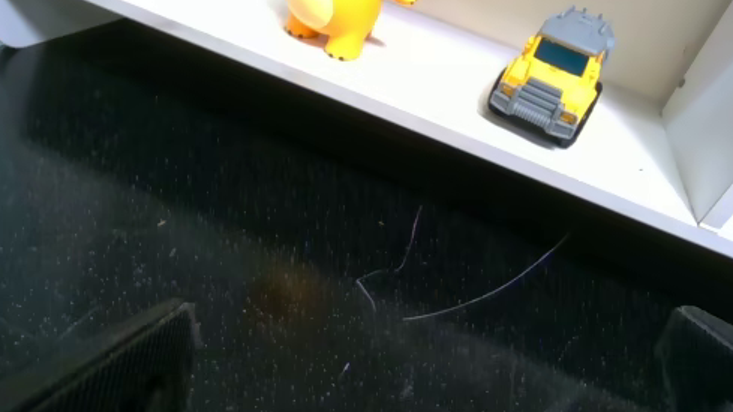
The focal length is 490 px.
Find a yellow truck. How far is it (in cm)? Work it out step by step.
Pixel: (546, 92)
Edge pixels: (523, 51), (599, 90)
Span in the image = √((599 − 523)² + (90 − 51)²) = 85 px
True span ≈ 5.3 cm
Depth = focal length × true span / span in the image = 490 × 5.3 / 85 = 30.6 cm
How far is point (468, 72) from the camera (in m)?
0.378
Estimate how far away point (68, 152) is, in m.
0.330
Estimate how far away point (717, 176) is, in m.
0.287
